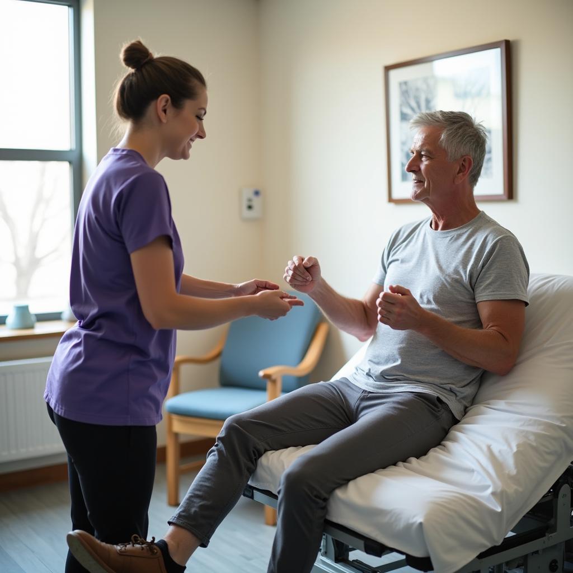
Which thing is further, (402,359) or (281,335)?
(281,335)

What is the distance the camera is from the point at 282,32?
3873mm

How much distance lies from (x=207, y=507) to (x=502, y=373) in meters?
0.93

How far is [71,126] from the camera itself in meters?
3.72

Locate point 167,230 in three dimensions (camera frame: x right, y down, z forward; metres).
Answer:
(-0.24, -0.11, 1.51)

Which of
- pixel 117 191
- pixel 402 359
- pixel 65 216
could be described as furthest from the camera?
pixel 65 216

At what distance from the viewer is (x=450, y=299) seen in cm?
221

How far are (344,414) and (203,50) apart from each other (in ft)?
7.78

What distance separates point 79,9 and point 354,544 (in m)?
2.95

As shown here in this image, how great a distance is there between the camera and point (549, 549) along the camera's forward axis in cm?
203

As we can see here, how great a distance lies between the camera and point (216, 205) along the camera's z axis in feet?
13.0

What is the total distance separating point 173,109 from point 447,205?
1.03 meters

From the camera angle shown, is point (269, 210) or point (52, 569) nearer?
point (52, 569)

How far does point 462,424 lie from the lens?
2.09 meters

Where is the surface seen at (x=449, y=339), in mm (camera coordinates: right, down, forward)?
(456, 150, 2074)

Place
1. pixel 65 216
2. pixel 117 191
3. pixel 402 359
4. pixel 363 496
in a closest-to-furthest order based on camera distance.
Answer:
pixel 117 191
pixel 363 496
pixel 402 359
pixel 65 216

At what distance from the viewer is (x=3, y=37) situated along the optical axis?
3.51m

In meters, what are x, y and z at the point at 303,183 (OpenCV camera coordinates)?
(0.09, -0.53, 3.82)

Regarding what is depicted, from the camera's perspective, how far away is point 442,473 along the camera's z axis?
6.19 feet

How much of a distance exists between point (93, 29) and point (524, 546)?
2.91 meters

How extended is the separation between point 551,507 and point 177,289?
1224mm

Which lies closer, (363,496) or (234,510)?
(363,496)

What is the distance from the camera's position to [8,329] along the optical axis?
11.5ft
